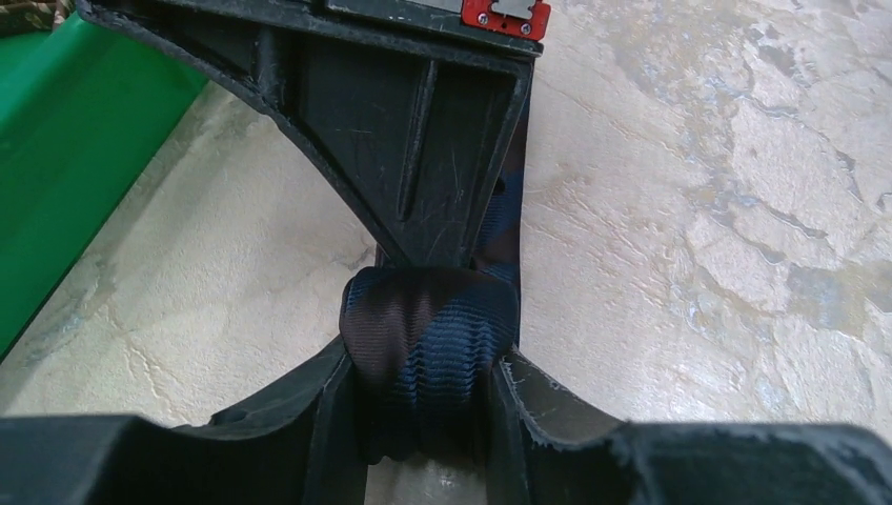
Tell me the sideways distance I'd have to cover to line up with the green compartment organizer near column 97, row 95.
126 millimeters to the left.
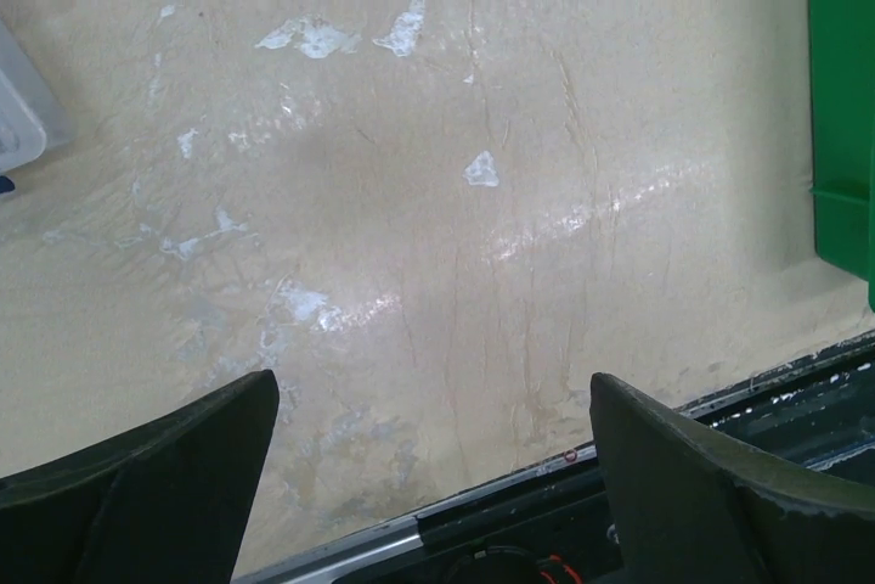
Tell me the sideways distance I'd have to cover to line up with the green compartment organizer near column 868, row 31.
178 millimeters to the right.
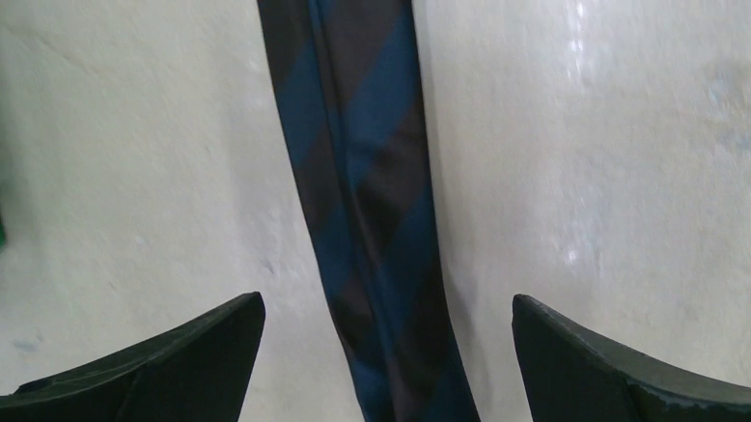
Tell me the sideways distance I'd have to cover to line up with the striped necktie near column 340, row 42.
17 millimeters to the left.
